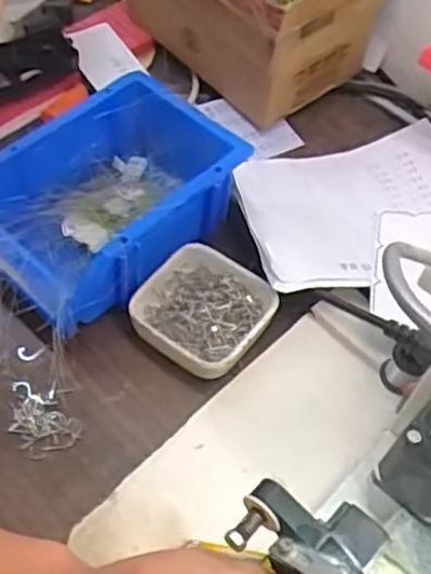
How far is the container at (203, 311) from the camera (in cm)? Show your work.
Endpoints: (153, 272), (252, 346)
Real size ~ 8.5 cm
Apparent size = sqrt((252 - 153)**2 + (346 - 272)**2) = 124 px
Focal length ~ 730 px
Depth = focal length * real size / apparent size = 730 * 8.5 / 124 = 50.0 cm
